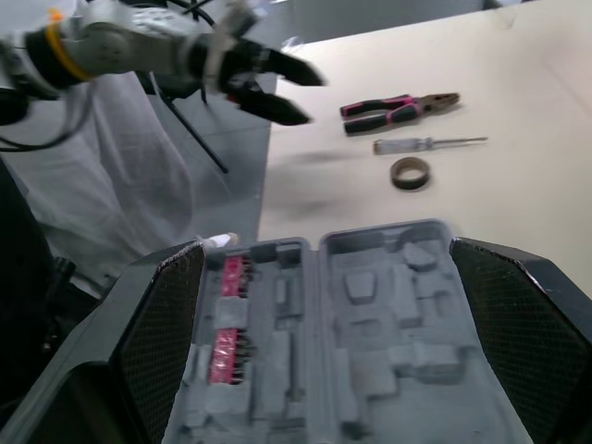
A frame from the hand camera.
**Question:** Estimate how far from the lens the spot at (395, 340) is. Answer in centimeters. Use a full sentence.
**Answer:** Relative to the camera, the spot at (395, 340) sits at a depth of 28.4 cm.

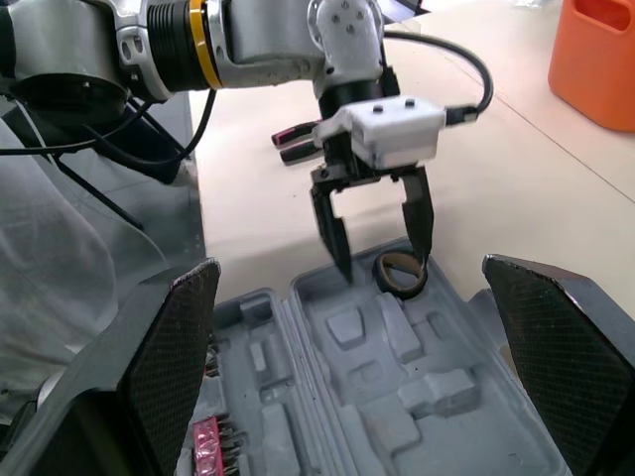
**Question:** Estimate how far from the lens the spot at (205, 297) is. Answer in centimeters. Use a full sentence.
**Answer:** Relative to the camera, the spot at (205, 297) sits at a depth of 9.2 cm.

